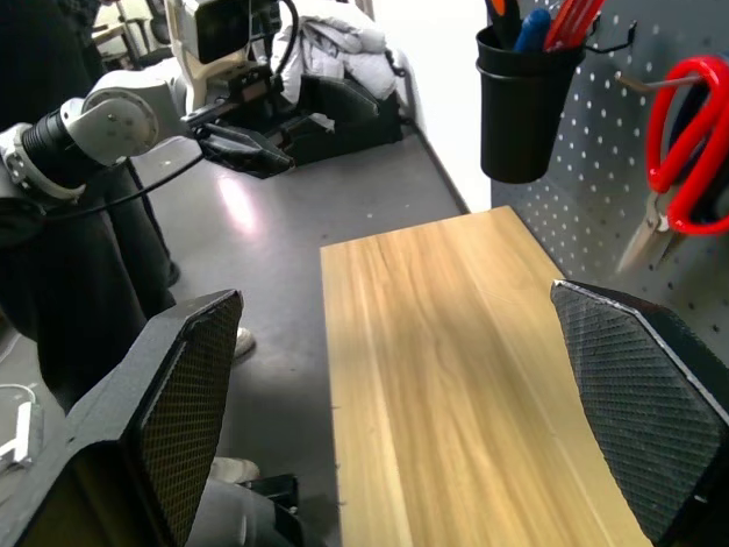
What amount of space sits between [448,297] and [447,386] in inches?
5.34

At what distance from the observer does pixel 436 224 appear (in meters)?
0.701

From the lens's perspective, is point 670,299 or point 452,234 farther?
point 452,234

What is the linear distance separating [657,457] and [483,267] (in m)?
0.537

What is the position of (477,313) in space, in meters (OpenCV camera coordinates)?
(0.130, 0.046, 0.529)

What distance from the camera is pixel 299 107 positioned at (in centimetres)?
34.0

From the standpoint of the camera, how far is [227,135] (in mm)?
301

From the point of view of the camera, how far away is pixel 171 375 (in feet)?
0.220

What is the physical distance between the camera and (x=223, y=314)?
0.092 metres

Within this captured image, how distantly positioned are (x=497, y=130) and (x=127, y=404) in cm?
37.4

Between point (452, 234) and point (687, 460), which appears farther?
point (452, 234)

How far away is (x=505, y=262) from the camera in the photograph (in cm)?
59.2

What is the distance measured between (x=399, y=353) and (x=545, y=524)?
21.6cm

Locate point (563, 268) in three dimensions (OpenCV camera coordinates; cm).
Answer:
(23.7, -0.7, 54.6)

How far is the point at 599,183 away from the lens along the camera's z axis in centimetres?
41.9

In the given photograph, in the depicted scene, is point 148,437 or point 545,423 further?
point 545,423

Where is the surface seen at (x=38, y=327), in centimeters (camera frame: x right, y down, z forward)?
(-55.3, 9.2, 76.0)

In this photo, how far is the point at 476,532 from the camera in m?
0.343

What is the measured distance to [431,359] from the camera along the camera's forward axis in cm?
48.9

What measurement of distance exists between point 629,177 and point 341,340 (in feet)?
1.089

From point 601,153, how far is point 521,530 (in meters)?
0.315

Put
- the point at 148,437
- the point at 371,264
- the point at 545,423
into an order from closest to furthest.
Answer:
the point at 148,437
the point at 545,423
the point at 371,264

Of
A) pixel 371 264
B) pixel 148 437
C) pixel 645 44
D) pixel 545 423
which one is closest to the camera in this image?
pixel 148 437
